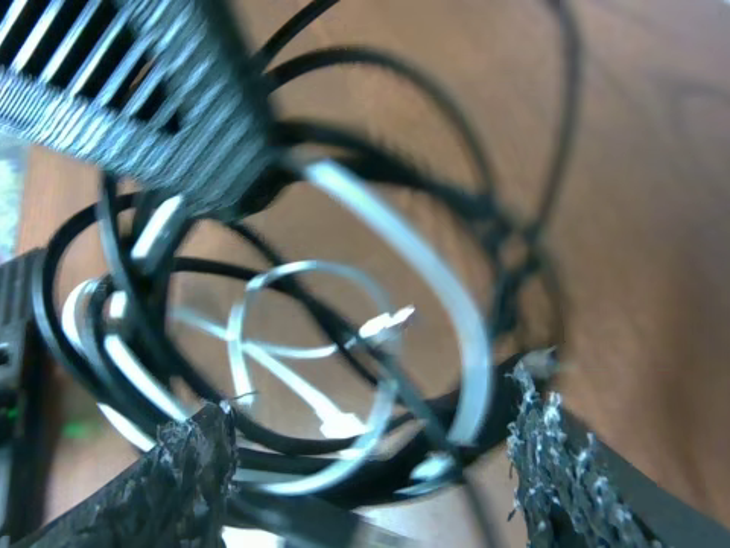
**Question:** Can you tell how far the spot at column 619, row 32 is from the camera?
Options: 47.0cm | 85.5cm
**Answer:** 47.0cm

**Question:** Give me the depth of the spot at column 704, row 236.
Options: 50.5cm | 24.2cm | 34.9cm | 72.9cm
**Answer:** 34.9cm

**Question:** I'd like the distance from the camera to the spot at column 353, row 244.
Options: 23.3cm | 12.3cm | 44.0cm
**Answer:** 44.0cm

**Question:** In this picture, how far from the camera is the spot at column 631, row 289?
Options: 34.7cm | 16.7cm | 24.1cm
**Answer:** 34.7cm

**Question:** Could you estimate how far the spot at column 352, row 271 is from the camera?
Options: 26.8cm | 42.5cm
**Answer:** 42.5cm

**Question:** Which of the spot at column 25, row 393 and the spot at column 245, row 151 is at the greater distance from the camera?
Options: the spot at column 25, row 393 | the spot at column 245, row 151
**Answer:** the spot at column 25, row 393

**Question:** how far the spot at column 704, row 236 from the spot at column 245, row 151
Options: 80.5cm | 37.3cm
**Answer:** 37.3cm

